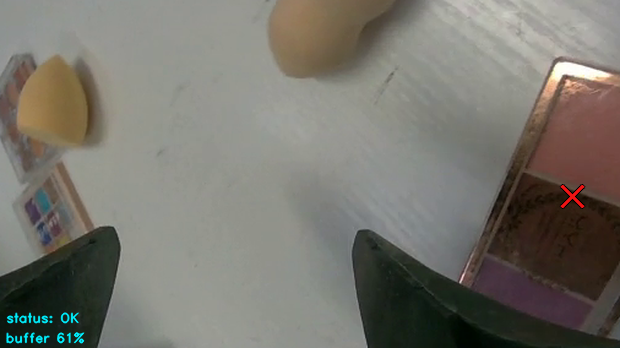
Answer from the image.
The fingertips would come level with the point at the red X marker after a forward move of 10 millimeters.
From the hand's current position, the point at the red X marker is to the right.
